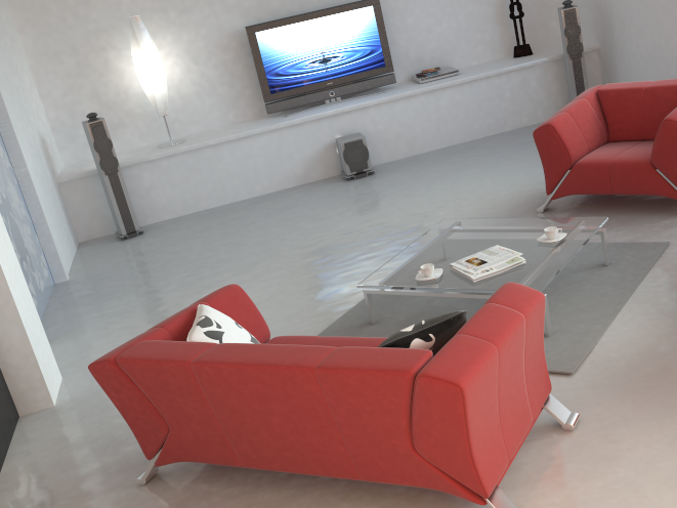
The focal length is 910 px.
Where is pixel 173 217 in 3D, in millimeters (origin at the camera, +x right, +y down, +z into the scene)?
(-1594, -353, 8986)

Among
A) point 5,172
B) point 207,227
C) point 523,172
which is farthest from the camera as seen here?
point 207,227

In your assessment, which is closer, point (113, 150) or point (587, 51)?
point (113, 150)

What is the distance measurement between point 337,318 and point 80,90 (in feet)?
15.3

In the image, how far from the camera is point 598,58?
9263 mm

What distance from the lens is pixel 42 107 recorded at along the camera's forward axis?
902 cm

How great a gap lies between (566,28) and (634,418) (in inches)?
228

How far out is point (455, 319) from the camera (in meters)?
3.58

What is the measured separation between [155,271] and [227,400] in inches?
154

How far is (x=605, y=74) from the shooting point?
9192 mm

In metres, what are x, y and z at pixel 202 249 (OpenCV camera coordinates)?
(-1.14, -0.04, 7.76)

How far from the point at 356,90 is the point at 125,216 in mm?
2624

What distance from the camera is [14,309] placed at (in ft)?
17.2

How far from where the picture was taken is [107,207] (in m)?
8.85

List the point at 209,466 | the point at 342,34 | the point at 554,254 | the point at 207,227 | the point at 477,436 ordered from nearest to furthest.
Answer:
1. the point at 477,436
2. the point at 209,466
3. the point at 554,254
4. the point at 207,227
5. the point at 342,34

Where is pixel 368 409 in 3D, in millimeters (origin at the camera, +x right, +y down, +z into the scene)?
(111, 574, 3356)

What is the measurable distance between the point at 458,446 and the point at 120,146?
6.83 meters

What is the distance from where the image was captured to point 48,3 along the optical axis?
8817mm

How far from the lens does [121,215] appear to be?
8561 millimetres

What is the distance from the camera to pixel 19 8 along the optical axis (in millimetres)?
8793

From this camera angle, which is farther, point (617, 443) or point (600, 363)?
point (600, 363)

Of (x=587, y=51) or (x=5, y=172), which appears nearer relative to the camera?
(x=5, y=172)

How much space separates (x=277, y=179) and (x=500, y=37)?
9.45 ft
